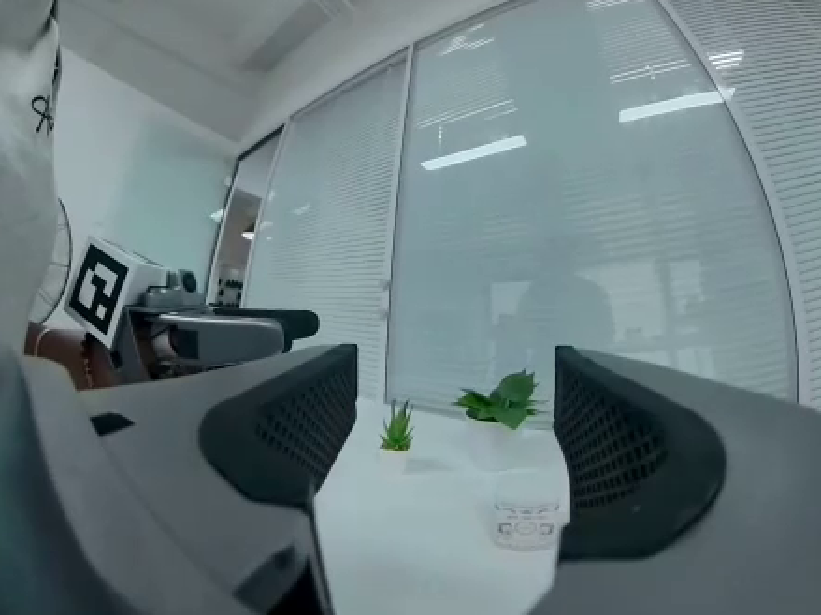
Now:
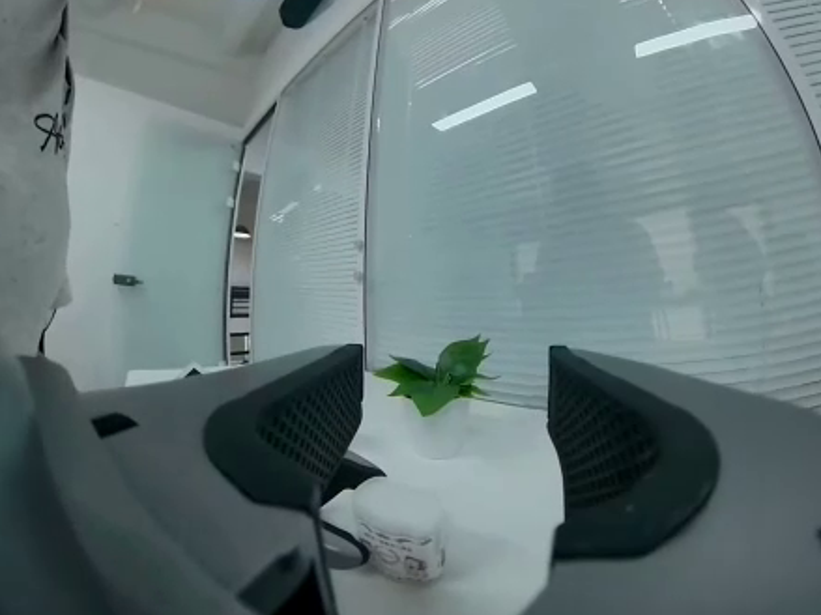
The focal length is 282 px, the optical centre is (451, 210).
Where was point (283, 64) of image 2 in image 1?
[293, 89]
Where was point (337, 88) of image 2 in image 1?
[359, 126]
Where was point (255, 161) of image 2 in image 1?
[252, 181]
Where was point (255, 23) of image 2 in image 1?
[265, 43]
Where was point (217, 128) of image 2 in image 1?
[213, 139]
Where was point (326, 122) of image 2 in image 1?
[345, 157]
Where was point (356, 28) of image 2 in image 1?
[380, 71]
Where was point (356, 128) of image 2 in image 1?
[381, 169]
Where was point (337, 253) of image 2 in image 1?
[356, 287]
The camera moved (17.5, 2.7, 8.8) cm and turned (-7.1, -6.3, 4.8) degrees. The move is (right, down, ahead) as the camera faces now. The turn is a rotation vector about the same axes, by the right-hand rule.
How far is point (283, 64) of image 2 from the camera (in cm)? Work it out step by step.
Match in image 1: (293, 89)
Lens distortion: too large to triangulate
Depth: about 176.7 cm
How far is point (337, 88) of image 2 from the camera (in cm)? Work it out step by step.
Match in image 1: (359, 126)
Lens distortion: too large to triangulate
Depth: about 115.0 cm
